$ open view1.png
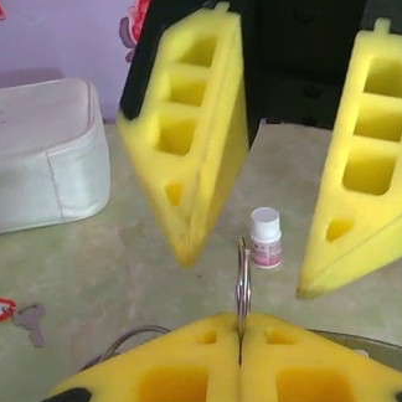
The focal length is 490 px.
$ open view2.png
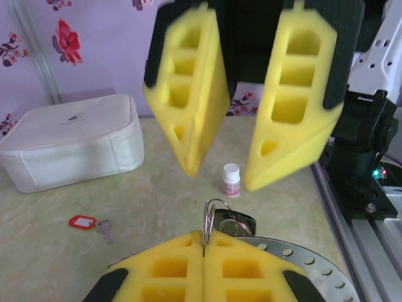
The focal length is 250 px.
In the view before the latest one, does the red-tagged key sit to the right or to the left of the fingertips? Left.
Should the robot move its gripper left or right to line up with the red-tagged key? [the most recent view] Left.
